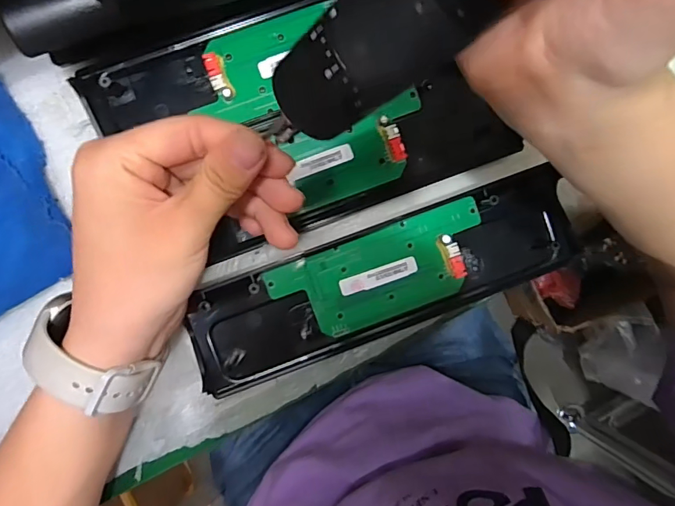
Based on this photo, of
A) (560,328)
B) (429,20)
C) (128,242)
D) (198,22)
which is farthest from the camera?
(560,328)

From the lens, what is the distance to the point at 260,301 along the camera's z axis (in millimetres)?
291

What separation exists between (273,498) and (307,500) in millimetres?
41

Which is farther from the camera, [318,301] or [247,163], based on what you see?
[318,301]

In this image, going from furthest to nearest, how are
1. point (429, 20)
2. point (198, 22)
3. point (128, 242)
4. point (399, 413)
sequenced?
point (399, 413), point (198, 22), point (128, 242), point (429, 20)

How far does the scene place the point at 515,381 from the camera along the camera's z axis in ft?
1.655

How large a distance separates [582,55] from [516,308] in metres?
1.040

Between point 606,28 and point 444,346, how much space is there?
39.4cm

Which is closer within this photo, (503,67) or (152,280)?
(503,67)

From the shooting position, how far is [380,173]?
11.31 inches

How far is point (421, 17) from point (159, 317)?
150mm

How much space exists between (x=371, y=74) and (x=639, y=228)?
169 millimetres

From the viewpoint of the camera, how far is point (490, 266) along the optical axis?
0.989 feet

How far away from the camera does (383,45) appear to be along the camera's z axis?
0.128 metres

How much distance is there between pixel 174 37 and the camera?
0.900 ft

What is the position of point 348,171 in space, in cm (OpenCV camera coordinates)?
(0.7, -5.0, 28.6)

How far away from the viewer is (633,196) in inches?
7.81

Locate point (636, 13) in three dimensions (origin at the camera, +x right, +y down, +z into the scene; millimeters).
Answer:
(69, -55, 107)

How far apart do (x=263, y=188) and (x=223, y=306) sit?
0.354ft

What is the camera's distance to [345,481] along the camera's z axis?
378 mm

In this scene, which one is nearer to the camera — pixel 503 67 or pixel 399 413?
pixel 503 67

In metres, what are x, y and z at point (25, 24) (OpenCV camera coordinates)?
(-0.148, -0.108, 0.219)

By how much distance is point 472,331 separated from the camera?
49.9 centimetres
